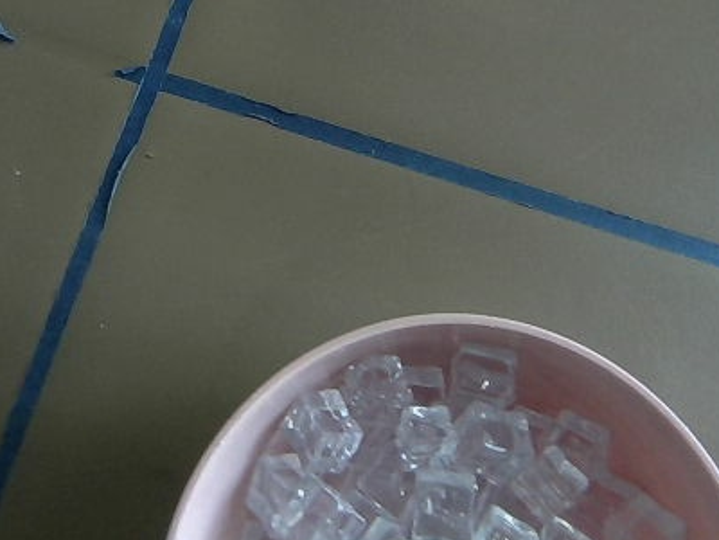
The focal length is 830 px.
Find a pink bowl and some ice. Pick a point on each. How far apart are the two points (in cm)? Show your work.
Pink bowl: pixel (658, 452), depth ≈ 30.0 cm
Ice: pixel (426, 425), depth ≈ 32.0 cm
Difference in the image plane ≈ 8.1 cm
Depth difference = 32.0 - 30.0 = 2.0 cm
Straight-line distance = √(difference in the image plane² + depth difference²) = √(8.1² + 2.0²) = 8.3 cm
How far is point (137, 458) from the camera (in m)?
0.376
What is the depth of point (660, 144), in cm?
40.2
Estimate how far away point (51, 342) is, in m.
0.388
